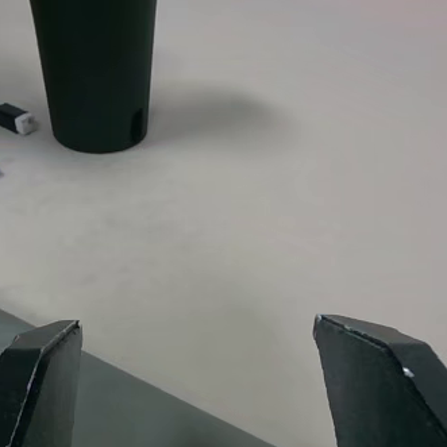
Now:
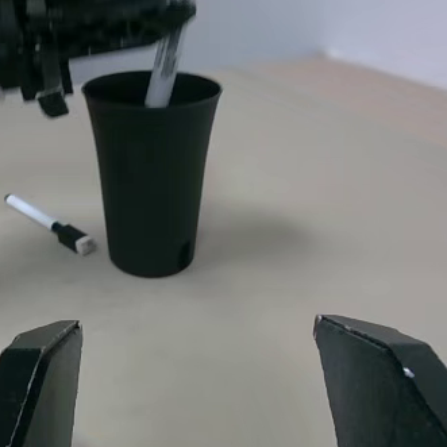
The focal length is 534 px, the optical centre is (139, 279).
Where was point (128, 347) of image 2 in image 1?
[77, 222]
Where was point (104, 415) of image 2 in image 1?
[50, 287]
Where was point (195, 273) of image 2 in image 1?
[150, 149]
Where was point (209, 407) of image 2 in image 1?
[168, 275]
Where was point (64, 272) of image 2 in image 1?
[1, 152]
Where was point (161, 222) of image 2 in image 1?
[109, 83]
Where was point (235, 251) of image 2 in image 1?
[192, 129]
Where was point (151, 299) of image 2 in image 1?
[101, 175]
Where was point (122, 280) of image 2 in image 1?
[68, 157]
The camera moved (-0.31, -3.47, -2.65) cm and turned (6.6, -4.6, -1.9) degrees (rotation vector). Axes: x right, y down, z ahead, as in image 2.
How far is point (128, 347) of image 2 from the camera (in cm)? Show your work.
Same point in image 1: (77, 222)
Lens distortion: small
Without the rotation = (77, 222) rotated by (-6.6, 4.6, 1.9) degrees = (121, 283)
Shift in y = 283 − 347 = -64 px
Pixels from centre = 283 − 279 = 4 px
Depth = (focal length × move down − pixels from centre × move ahead) ÷ shift = (534 × (-3.47) − 4 × (-2.65)) ÷ (-64) = (-1852.98 − (-10.6)) ÷ (-64) = -1842.38 ÷ (-64) = 28.8 cm
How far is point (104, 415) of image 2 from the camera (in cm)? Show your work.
Same point in image 1: (50, 287)
Lens distortion: small
Without the rotation = (50, 287) rotated by (-6.6, 4.6, 1.9) degrees = (92, 346)
Shift in y = 346 − 415 = -69 px
Pixels from centre = 346 − 279 = 67 px
Depth = (focal length × move down − pixels from centre × move ahead) ÷ shift = (534 × (-3.47) − 67 × (-2.65)) ÷ (-69) = (-1852.98 − (-177.55)) ÷ (-69) = -1675.43 ÷ (-69) = 24.3 cm
